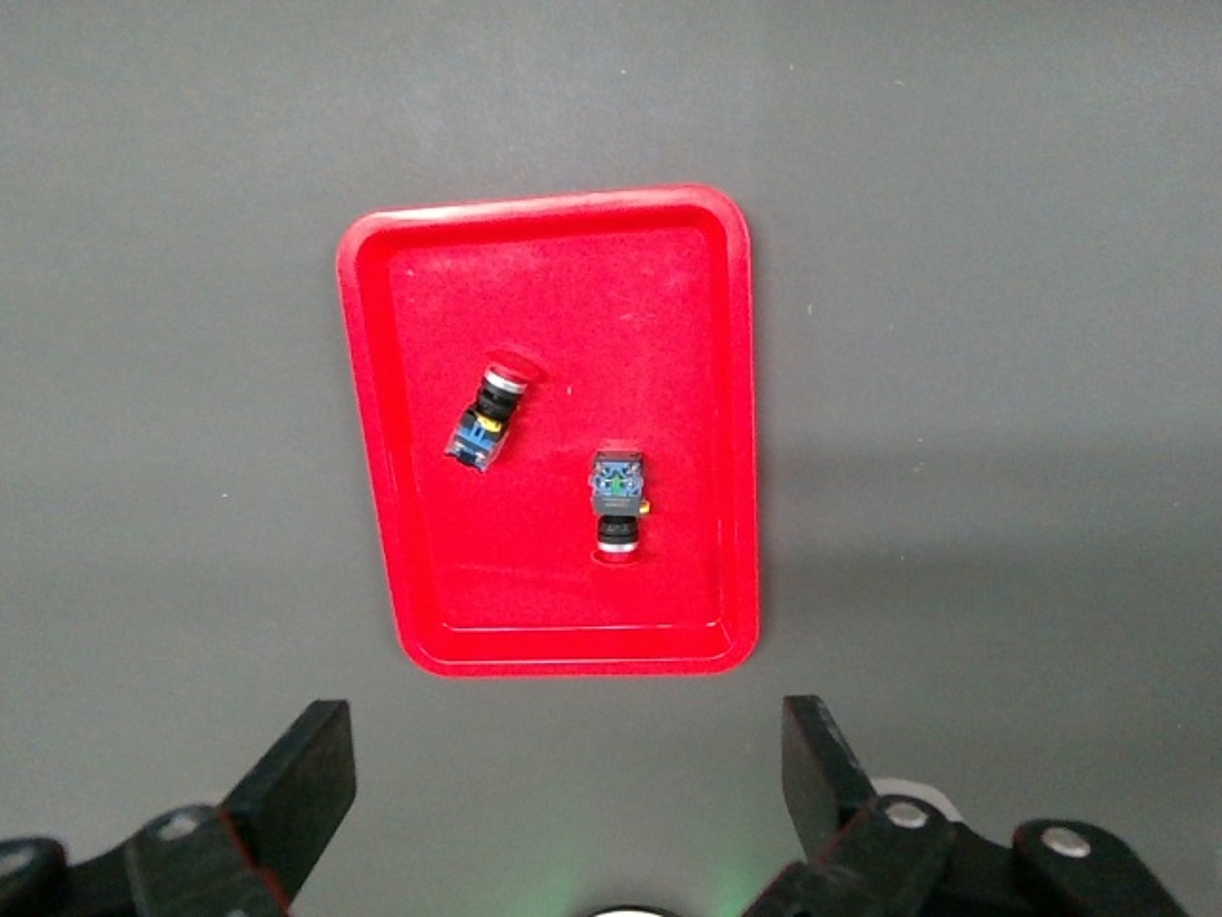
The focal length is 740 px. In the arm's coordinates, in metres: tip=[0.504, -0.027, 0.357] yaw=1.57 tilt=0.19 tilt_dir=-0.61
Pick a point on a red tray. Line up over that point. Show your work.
Red tray: pixel (613, 291)
Where the gripper would land: (657, 430)
Offset right in the picture ≈ -0.028 m
Offset up in the picture ≈ 0.095 m
Picture right, in the arm's axes = (cos(yaw), sin(yaw)) = (cos(1.57), sin(1.57)) = (0.001, 1.000)
Picture up, in the arm's axes = (-sin(yaw), cos(yaw)) = (-1.000, 0.001)
Move = offset right · picture right + offset up · picture up = -0.028 · (0.001, 1.000) + 0.095 · (-1.000, 0.001) = (-0.095, -0.028) m
Goal = tip + move = (0.504, -0.027) + (-0.095, -0.028) = (0.409, -0.055) m
Distance to move = √((-0.095)² + (-0.028)²) = 0.099 m
Lined up to begin with (within 0.02 m)? 0.099 ≥ 0.02, so no
